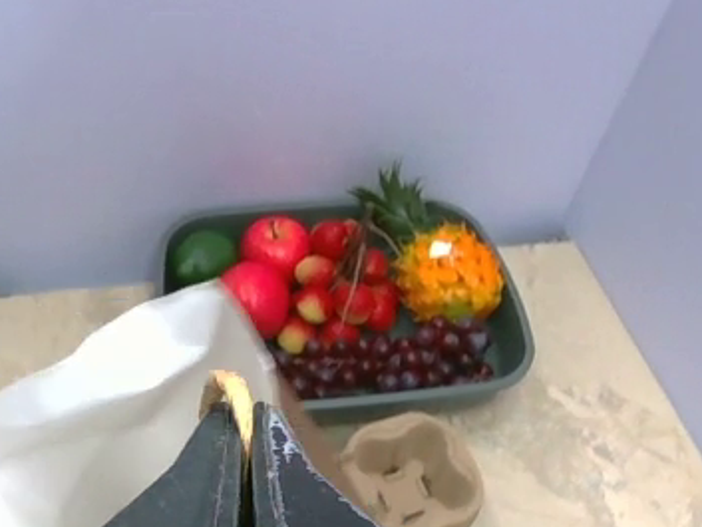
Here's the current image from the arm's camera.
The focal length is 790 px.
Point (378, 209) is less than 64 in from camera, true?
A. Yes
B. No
A
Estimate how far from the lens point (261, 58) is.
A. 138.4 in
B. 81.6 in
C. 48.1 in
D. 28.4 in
D
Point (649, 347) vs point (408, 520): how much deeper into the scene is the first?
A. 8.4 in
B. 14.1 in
A
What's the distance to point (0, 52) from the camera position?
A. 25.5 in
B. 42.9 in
A
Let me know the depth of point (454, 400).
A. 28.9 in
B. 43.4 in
A
